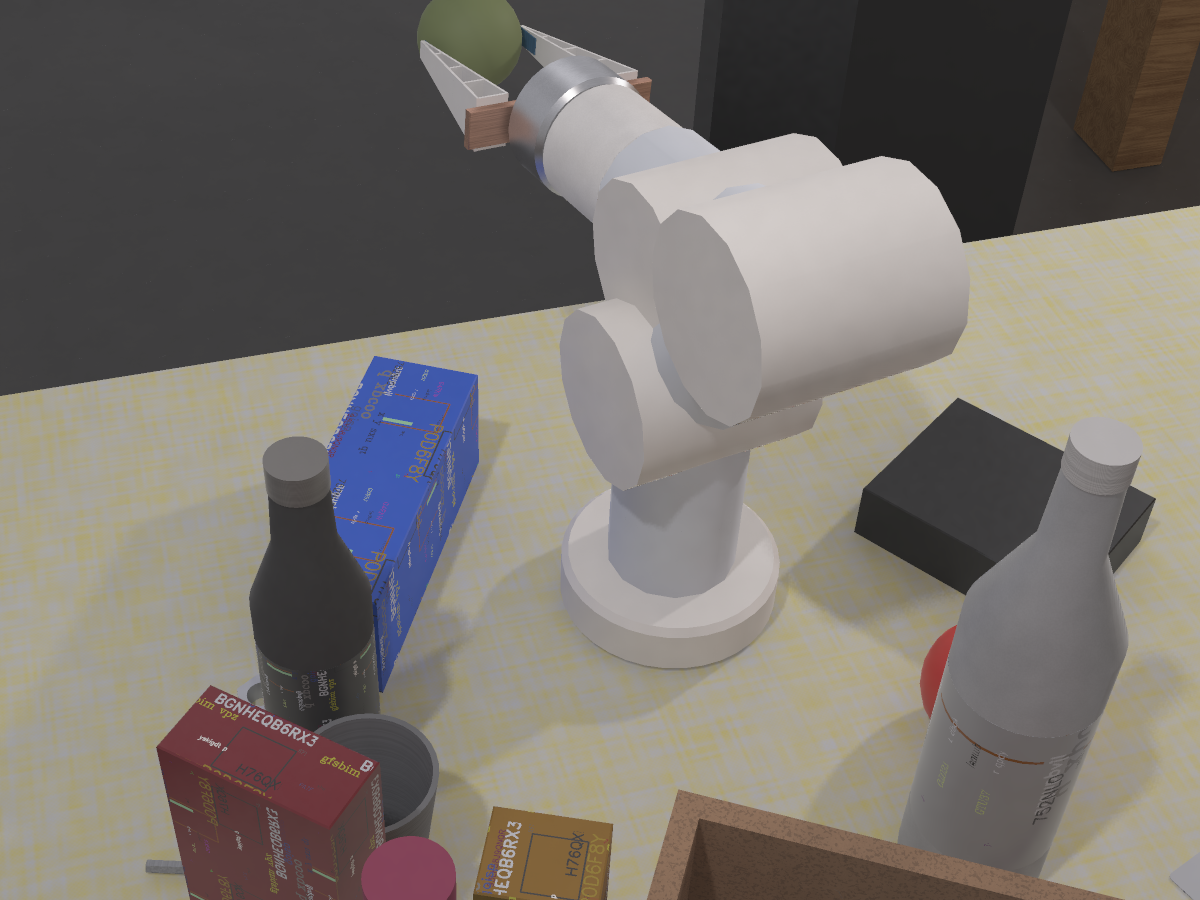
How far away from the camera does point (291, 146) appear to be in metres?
2.689

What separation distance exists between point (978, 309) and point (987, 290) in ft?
0.085

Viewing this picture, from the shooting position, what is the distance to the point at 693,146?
89.9 cm

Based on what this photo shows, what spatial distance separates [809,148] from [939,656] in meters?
0.287

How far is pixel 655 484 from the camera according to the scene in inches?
36.64

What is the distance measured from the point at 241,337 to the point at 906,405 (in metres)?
1.367

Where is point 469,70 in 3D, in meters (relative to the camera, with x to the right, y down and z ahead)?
(-0.078, -0.226, 1.013)

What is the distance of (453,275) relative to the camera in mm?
2463

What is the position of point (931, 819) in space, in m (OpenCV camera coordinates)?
(0.167, 0.187, 0.858)

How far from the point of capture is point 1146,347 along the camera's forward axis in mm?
1234

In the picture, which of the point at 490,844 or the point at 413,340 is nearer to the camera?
the point at 490,844

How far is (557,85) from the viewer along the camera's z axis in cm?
95.9

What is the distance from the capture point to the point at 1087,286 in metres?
1.285

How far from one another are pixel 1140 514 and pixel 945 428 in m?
0.133

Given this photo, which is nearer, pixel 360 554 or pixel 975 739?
pixel 975 739

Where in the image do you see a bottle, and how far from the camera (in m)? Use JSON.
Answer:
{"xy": [1029, 672], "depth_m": 0.757}

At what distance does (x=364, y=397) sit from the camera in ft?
3.420

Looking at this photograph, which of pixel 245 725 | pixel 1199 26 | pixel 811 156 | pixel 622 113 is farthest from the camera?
pixel 1199 26
